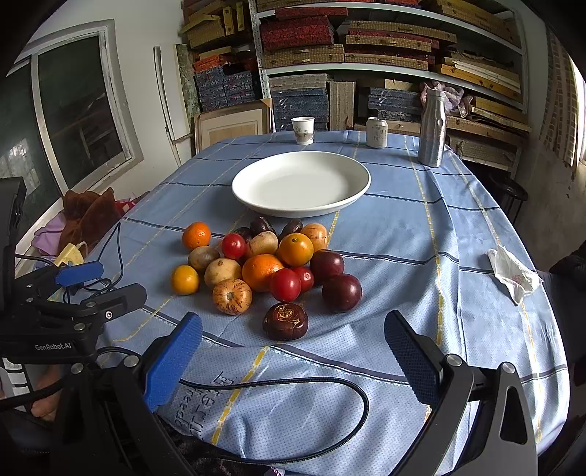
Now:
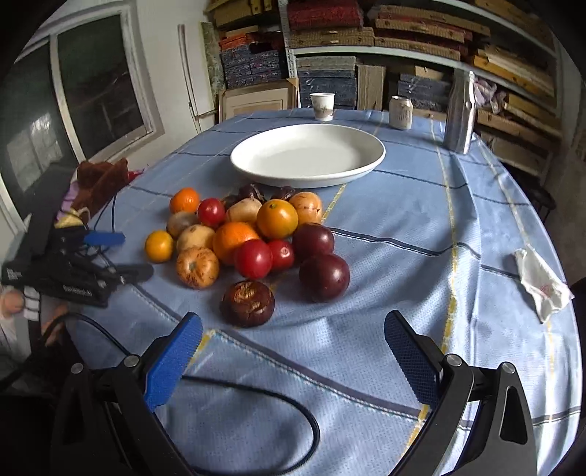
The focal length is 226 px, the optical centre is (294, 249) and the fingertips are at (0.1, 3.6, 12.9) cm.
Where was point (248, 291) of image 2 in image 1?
[286, 312]
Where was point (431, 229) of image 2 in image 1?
[416, 243]
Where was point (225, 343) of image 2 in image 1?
[278, 354]
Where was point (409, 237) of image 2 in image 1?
[399, 252]
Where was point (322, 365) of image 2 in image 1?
[353, 359]
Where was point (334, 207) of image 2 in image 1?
[334, 232]
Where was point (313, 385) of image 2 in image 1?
[351, 374]
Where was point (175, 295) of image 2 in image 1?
[215, 323]
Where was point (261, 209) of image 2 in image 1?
[282, 242]
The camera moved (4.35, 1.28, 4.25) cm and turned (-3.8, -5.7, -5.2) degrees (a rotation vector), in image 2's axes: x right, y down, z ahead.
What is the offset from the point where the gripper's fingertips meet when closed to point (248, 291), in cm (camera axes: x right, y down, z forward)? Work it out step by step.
Same point in image 1: (286, 312)
Lens distortion: small
Without the rotation = (286, 312) rotated by (3.8, 5.7, 5.2) degrees = (304, 296)
Shift in x = 304 - 248 = 56 px
Pixels from centre = 304 - 294 = 10 px
Depth = (focal length × move right - pixels from centre × move ahead) / shift = (226 × 4.35 - 10 × 4.25) / 56 = (983.1 - 42.5) / 56 = 940.6 / 56 = 16.8 cm
Right of the camera ≈ -3.6 cm
Down from the camera ≈ 3.2 cm
From the fingertips = (right, down, depth) - fingertips = (-3.6, 3.2, 16.8) - (0.1, 3.6, 12.9) = (-3.7, -0.4, 3.9) cm
Between the fingers? no
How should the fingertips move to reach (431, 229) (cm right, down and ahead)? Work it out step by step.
Same point in image 1: (416, 243)
Lens distortion: too large to triangulate
Estimated depth ≈ 22.8 cm
Right of the camera ≈ 15.9 cm
Down from the camera ≈ -2.3 cm
From the fingertips = (right, down, depth) - fingertips = (15.9, -2.3, 22.8) - (0.1, 3.6, 12.9) = (15.8, -5.9, 9.9) cm
Between the fingers? no
